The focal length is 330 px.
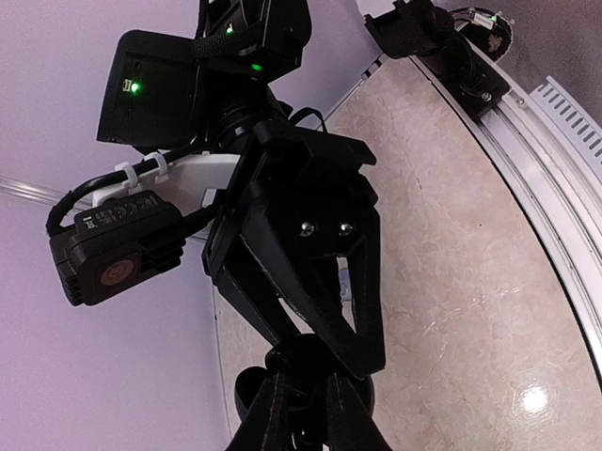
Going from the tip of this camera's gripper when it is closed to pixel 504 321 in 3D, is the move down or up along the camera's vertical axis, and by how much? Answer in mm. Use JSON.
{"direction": "down", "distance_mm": 49}

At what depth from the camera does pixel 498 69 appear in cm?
34.8

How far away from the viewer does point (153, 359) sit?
0.68 m

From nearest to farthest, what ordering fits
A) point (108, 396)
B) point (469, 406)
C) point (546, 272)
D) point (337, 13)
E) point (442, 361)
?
point (546, 272), point (469, 406), point (442, 361), point (337, 13), point (108, 396)

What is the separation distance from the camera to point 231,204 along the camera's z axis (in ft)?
0.51

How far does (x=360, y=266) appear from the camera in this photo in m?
0.15

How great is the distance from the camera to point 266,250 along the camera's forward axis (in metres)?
0.13

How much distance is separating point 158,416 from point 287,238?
27.61 inches

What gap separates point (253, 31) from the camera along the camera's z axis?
0.605 feet

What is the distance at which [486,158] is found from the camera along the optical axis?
0.35 meters

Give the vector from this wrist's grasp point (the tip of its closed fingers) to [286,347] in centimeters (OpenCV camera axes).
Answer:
(-0.8, -0.2, 3.3)

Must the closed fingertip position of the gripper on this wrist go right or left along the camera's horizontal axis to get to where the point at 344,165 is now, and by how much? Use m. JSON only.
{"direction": "right", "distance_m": 0.018}

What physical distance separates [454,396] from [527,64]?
16.05 inches

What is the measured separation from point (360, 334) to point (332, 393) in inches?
1.92

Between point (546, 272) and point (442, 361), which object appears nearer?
point (546, 272)

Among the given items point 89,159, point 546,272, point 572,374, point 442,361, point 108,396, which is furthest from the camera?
point 89,159

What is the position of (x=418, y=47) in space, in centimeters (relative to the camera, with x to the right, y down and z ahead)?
(13.2, -20.4, 32.7)

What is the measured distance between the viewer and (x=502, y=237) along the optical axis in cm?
31.8

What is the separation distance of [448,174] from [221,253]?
0.33 m

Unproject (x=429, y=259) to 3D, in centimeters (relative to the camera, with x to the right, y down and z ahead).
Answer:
(15.7, 4.1, 38.8)

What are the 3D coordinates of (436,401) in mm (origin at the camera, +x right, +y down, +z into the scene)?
(156, 204, 327)

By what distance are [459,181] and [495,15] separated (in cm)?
25.8

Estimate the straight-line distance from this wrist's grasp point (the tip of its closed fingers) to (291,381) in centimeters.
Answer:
2.3

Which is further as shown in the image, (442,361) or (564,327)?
(442,361)

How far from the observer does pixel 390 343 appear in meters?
0.40

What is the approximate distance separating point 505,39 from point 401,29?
0.17 meters

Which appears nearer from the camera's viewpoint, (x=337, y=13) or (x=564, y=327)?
(x=564, y=327)
